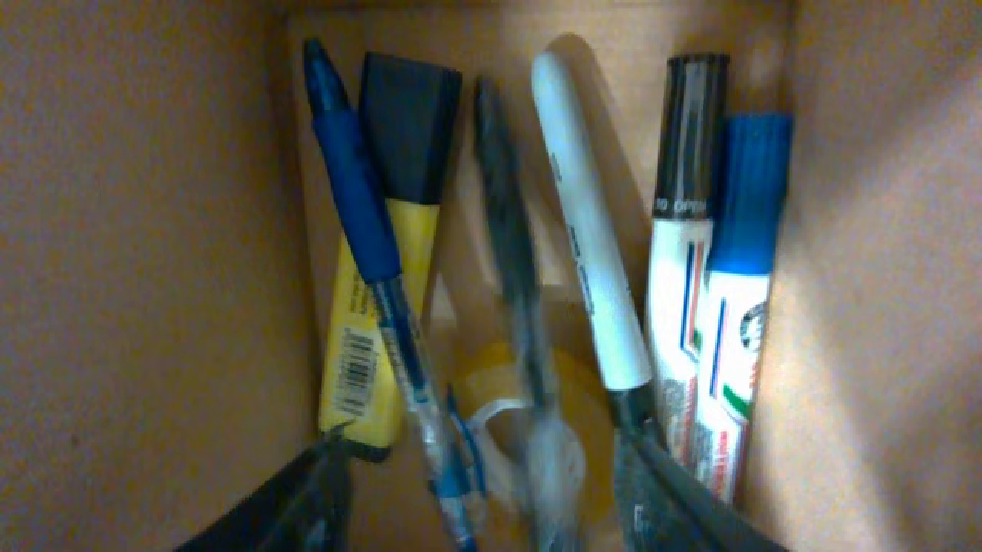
hand-frame displacement to the blue marker at <356, 186> (m; positive means left and down and forward): (0.032, -0.040, 0.049)
distance, fingertips to the yellow highlighter at <410, 89> (m): 0.087
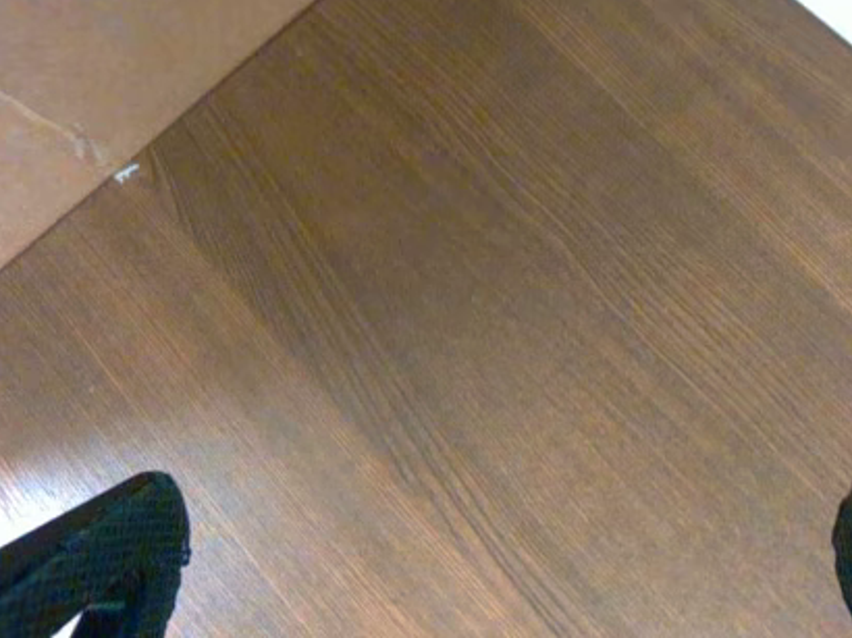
hand-frame displacement to the tan sheet at <67, 5> (m; count left and down and forward as positive): (0.266, -0.038, 0.343)
